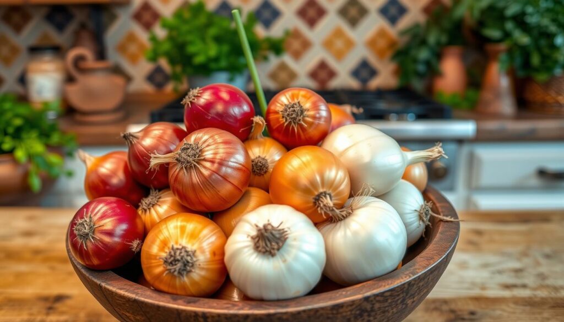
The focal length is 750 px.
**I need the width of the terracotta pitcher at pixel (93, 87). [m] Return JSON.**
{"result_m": 0.16}

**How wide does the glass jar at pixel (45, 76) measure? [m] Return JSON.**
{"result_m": 0.11}

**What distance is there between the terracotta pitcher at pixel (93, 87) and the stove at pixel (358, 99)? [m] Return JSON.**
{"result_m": 0.71}

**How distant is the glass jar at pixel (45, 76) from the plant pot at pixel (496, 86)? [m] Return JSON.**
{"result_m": 1.24}

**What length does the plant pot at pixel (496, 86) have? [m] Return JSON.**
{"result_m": 0.19}

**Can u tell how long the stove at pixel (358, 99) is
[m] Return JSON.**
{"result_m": 0.76}

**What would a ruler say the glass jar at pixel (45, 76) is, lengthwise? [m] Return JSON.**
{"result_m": 0.16}

